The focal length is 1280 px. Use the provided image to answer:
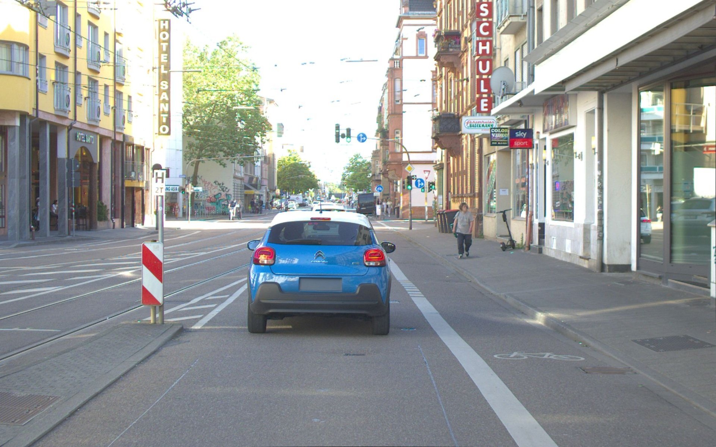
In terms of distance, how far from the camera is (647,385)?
1100 cm

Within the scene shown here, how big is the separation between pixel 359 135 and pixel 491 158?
24067mm

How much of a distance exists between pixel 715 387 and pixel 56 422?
210 inches

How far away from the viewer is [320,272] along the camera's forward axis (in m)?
14.3

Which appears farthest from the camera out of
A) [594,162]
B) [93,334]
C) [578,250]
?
[578,250]

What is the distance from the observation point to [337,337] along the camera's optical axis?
1488 centimetres

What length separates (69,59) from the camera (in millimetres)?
55888

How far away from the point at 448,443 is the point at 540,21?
30254 millimetres

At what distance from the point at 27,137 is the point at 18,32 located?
4094 millimetres

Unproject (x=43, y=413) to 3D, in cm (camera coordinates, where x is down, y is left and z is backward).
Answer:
(136, 220, -901)

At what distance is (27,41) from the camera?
48824 mm

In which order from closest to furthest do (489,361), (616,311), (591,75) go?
(489,361) → (616,311) → (591,75)

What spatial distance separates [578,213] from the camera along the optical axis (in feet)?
107

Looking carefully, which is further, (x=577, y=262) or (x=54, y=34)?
(x=54, y=34)

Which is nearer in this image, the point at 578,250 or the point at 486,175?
the point at 578,250

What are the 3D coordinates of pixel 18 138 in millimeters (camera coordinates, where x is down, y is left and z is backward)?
(-3683, 15400, -58433)

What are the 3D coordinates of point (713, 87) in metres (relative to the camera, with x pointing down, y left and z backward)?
(-2.35, -6.45, -23.00)

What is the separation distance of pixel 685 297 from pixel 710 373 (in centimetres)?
780

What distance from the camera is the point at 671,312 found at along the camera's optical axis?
16.8 m

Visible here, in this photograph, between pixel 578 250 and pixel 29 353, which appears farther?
pixel 578 250

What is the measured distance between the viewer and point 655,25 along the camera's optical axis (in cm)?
1649

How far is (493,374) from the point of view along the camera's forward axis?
11.5m

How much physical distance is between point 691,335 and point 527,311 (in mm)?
5519
